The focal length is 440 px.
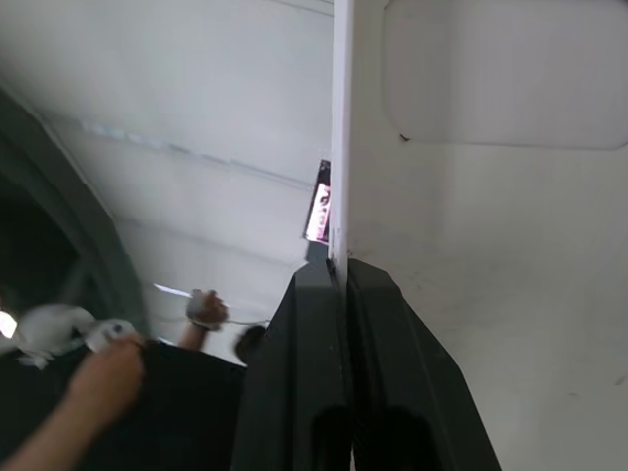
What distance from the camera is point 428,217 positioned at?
0.376 ft

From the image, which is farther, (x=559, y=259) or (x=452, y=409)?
(x=559, y=259)

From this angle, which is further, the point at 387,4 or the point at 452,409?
the point at 387,4

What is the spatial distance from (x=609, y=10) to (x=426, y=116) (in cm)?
5.8

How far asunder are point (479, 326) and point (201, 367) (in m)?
0.722

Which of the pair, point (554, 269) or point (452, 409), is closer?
point (452, 409)

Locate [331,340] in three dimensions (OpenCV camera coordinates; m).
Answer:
(0.003, 0.017, 0.070)

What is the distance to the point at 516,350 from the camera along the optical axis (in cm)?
11.8

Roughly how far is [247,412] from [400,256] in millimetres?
64

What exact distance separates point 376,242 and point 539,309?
0.049m

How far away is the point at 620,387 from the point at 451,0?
4.59 inches

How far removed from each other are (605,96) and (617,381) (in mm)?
79

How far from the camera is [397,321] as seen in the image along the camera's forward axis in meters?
0.072

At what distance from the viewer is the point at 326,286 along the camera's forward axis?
0.274 feet

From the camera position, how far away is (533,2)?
0.119 meters

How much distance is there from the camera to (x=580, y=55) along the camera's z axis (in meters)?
0.121

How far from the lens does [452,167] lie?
0.382 ft

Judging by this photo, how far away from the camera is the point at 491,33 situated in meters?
0.119

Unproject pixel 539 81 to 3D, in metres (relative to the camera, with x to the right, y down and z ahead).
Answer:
(0.061, -0.042, 0.119)

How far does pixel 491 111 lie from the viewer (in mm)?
118

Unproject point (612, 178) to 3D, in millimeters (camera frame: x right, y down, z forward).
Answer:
(82, -16, 122)
